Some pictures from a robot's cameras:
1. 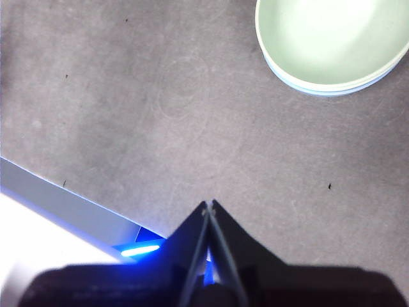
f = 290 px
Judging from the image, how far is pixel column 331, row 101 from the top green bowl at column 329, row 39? 6.8cm.
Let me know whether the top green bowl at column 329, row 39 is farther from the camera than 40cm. No.
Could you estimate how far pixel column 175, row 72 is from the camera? 38.3cm.
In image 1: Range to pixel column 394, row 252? 29.1cm.
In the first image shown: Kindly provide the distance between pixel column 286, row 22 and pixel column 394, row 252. 27.2cm.
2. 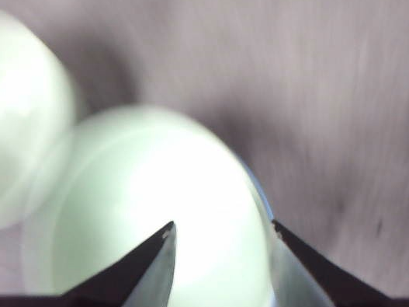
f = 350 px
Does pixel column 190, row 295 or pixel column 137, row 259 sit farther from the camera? Pixel column 190, row 295.
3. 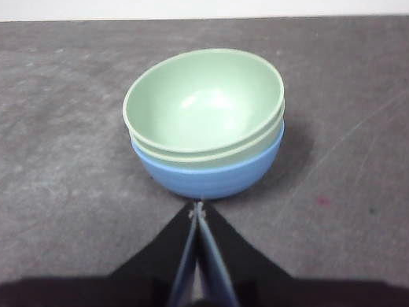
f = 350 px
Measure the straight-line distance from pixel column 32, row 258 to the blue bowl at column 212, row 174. 15.9cm.
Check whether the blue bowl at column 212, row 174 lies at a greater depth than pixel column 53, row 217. No.
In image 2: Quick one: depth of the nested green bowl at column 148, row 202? 23.2cm.
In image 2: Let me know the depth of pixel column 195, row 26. 27.4cm.
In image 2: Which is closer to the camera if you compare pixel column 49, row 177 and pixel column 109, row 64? Pixel column 49, row 177.
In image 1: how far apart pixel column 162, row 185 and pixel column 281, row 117 17.0cm.
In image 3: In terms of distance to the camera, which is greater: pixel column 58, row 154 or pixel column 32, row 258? Pixel column 58, row 154.
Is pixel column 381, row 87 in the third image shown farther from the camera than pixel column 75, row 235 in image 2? Yes.
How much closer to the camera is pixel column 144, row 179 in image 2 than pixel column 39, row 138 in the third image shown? 20.3cm.
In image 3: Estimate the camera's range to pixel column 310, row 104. 43.1cm.
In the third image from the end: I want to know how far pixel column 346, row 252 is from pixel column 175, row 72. 29.6cm.
